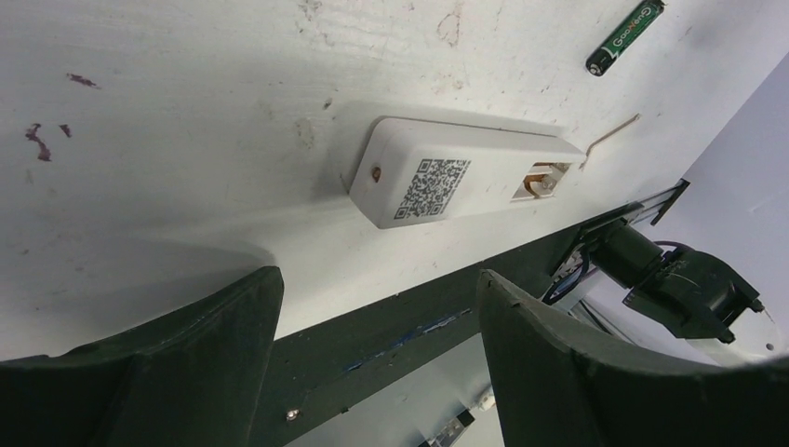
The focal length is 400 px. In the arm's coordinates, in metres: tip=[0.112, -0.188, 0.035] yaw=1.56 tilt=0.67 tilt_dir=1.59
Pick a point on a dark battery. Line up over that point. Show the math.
Dark battery: pixel (601, 53)
Where the gripper would land: (337, 228)
Error right in the image ≈ 0.154 m
Error up in the image ≈ 0.030 m
Image right, in the arm's axes = (cos(yaw), sin(yaw)) = (cos(1.56), sin(1.56)) = (0.011, 1.000)
Image up, in the arm's axes = (-sin(yaw), cos(yaw)) = (-1.000, 0.011)
Move = error right × image right + error up × image up = 0.154 × (0.011, 1.000) + 0.030 × (-1.000, 0.011) = (-0.028, 0.154) m
New position = tip + move = (0.112, -0.188) + (-0.028, 0.154) = (0.084, -0.034) m
Distance to move = √((-0.028)² + 0.154²) = 0.157 m
Lined up already (within 0.02 m)? 0.157 ≥ 0.02, so no
